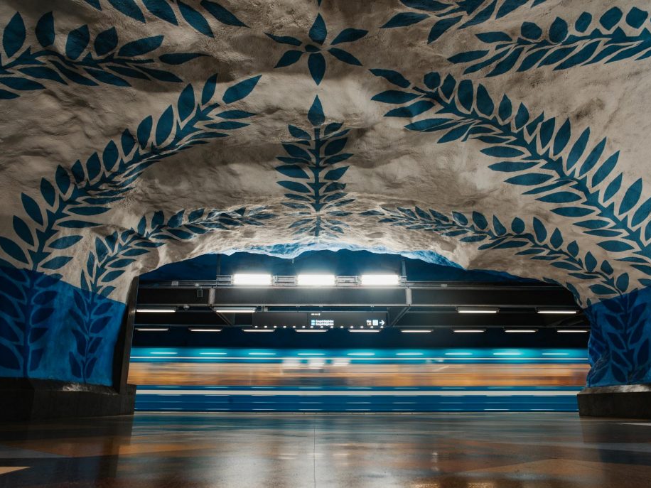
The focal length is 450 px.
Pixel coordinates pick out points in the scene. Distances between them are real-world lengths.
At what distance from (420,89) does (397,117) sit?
456 mm

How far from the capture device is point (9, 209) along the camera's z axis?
16.6 ft

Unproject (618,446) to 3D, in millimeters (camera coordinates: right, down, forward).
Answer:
(1272, 879, 1970)

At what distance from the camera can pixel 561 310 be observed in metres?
10.5

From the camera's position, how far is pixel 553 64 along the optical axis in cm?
416

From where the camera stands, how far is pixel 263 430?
128 inches

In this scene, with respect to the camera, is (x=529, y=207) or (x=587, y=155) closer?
(x=587, y=155)

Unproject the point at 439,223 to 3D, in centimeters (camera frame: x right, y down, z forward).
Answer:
(175, -32, 693)

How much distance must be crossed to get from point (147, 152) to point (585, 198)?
210 inches

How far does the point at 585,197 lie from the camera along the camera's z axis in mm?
5690

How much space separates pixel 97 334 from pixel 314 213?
11.9ft

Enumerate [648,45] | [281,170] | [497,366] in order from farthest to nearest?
[497,366]
[281,170]
[648,45]

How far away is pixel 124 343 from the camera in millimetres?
7136

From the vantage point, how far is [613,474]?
1185mm

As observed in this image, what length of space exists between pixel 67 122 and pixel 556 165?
17.6 ft

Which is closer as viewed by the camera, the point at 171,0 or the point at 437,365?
the point at 171,0

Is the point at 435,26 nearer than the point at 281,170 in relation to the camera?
Yes

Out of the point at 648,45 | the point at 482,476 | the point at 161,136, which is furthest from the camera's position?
the point at 161,136

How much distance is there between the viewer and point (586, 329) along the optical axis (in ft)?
44.8

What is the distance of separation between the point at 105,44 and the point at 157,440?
10.1ft

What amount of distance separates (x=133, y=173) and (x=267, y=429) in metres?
3.49

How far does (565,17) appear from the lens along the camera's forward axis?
3.65 m

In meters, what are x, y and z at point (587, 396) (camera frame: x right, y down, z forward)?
(4.19, 2.44, 7.25)
